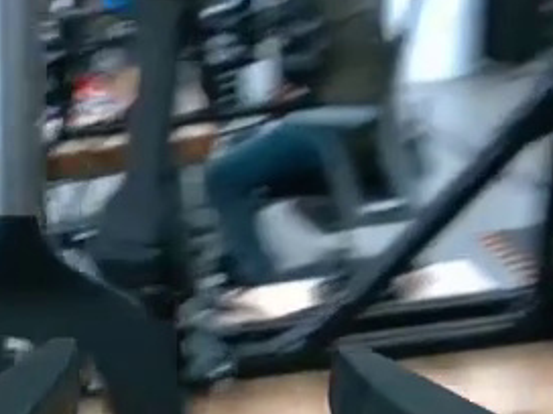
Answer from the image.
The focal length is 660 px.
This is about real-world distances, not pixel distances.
Going straight from the point at (503, 9) to the point at (15, 199) covers 4.182 m.
Going straight from the point at (37, 114) to the point at (226, 177) covers 1.880 m.
Going straight from the point at (141, 120) to the point at (458, 65) covers 3.791 m.
The camera is separated from the point at (503, 9) by 4.038 m.
The point at (458, 65) has a depth from the camera of 4.133 m.
The camera sees the point at (226, 177) at a depth of 2.090 m.
Looking at the point at (37, 114) and the point at (251, 370), the one further back is the point at (251, 370).
